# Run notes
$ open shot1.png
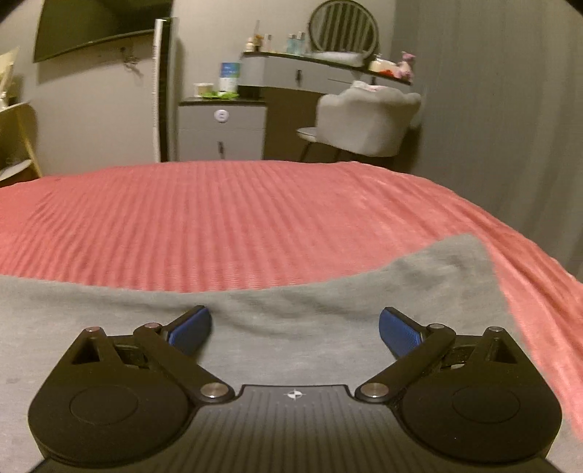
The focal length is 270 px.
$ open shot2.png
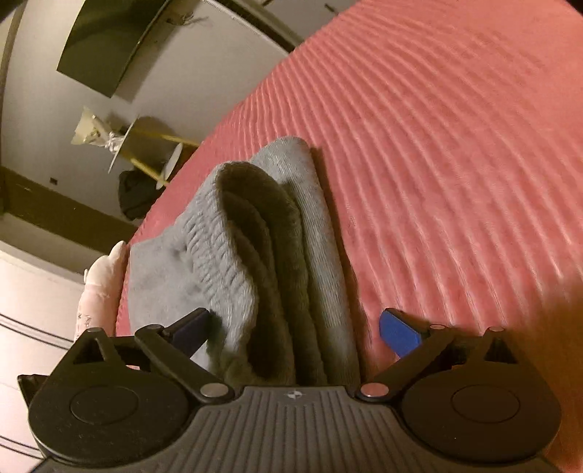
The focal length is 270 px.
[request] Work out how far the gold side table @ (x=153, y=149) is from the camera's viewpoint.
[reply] Around 203.1 centimetres
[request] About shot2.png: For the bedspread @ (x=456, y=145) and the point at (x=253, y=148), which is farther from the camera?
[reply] The point at (x=253, y=148)
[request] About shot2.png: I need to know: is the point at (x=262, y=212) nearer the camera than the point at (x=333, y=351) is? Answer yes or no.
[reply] No
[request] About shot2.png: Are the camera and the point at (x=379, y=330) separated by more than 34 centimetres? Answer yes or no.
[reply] No
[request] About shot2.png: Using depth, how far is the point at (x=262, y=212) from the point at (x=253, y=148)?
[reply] Around 20.1 centimetres
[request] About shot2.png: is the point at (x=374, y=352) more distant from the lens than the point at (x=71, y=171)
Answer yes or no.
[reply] No
